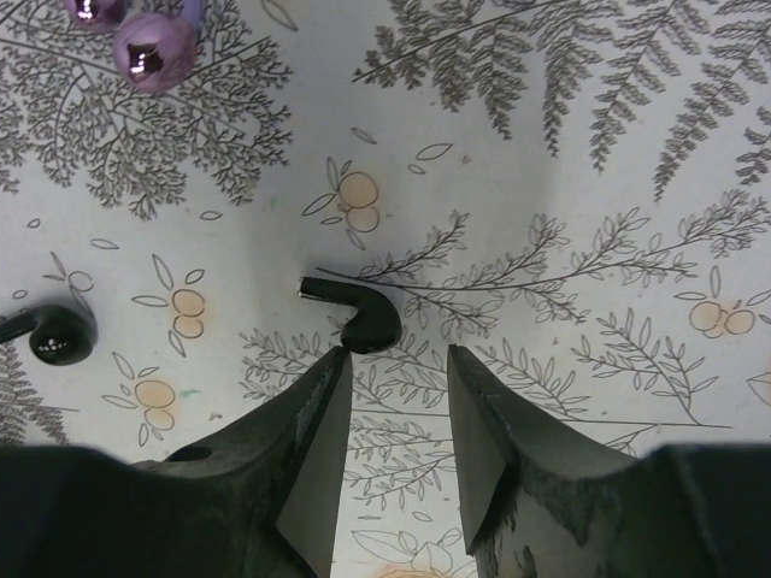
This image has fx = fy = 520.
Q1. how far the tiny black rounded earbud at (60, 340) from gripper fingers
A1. approx. 97 mm

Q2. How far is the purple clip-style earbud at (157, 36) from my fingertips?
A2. approx. 98 mm

